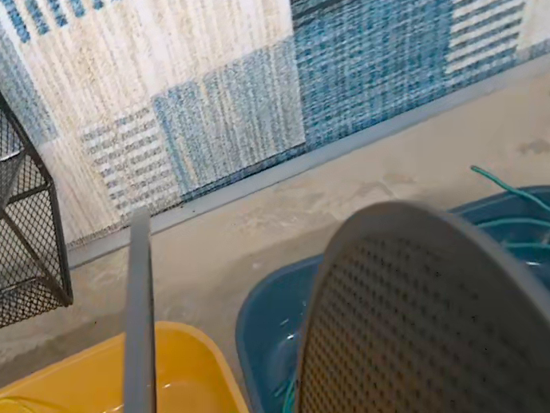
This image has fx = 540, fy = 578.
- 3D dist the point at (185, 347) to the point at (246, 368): 5.3 cm
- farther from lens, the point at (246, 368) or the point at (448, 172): the point at (448, 172)
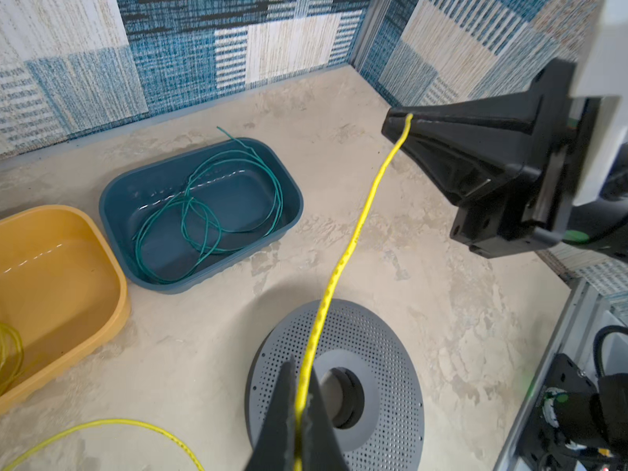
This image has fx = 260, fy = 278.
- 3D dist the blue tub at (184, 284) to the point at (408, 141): 26.3 cm
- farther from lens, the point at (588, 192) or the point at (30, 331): the point at (30, 331)
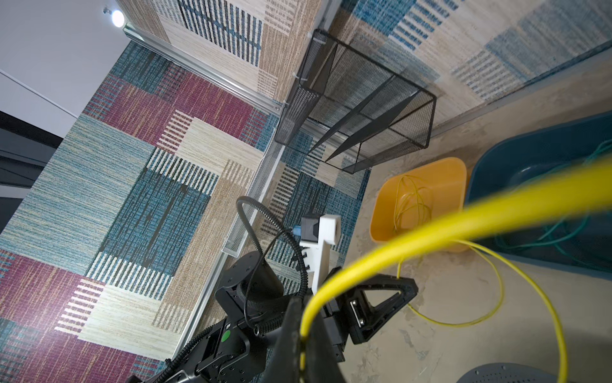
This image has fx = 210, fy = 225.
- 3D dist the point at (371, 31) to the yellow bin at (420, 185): 33.6 cm
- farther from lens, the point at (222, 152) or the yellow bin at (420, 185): the point at (222, 152)
